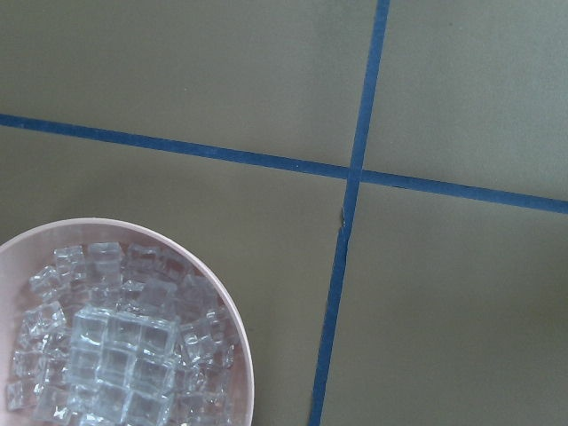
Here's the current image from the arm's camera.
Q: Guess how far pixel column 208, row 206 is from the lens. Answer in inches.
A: 13.5
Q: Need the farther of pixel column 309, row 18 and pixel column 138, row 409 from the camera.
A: pixel column 309, row 18
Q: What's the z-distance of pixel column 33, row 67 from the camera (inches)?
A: 14.1
